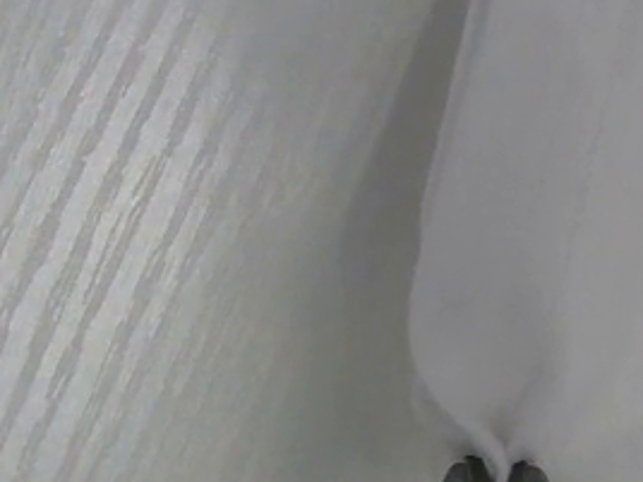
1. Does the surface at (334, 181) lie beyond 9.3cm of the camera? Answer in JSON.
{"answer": true}
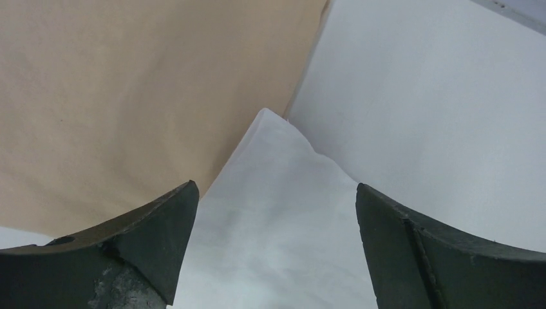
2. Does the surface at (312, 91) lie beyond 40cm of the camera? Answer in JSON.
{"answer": false}
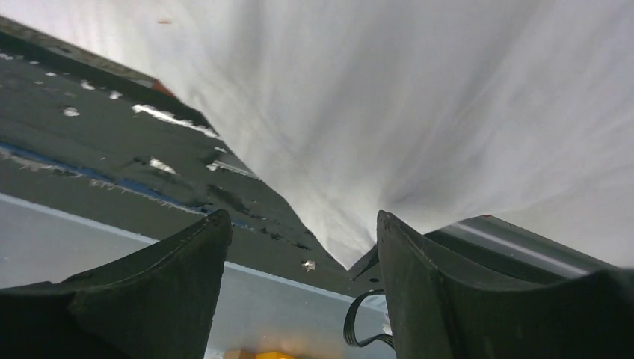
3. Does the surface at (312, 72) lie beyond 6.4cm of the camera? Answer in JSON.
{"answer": true}
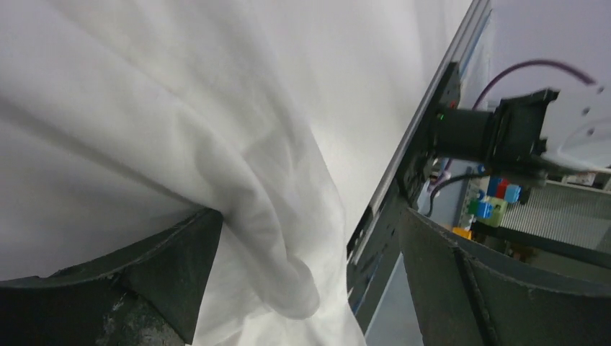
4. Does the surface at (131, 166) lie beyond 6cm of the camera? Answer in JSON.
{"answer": true}
